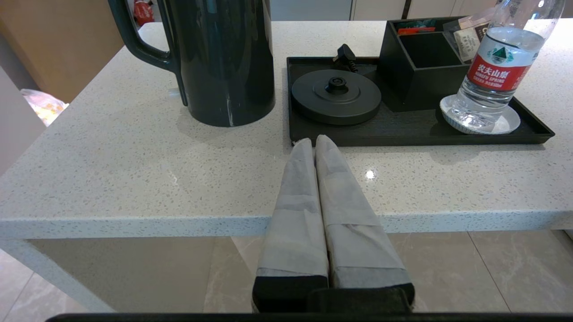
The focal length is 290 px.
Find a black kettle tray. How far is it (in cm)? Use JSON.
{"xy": [400, 126], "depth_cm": 43.7}
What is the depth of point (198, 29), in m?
0.345
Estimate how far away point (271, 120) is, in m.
0.449
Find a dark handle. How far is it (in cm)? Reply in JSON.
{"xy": [158, 57], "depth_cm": 39.9}
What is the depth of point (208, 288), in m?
1.132
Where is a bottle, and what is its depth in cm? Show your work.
Position in the image: (524, 20)
Endpoints: (479, 46), (527, 71)
Span in the image = sqrt((527 - 479)^2 + (71 - 46)^2) = 54 px
Actual span ≈ 6.4 cm
Depth = focal length * actual span / span in the image = 290 * 6.4 / 54 = 34.4 cm
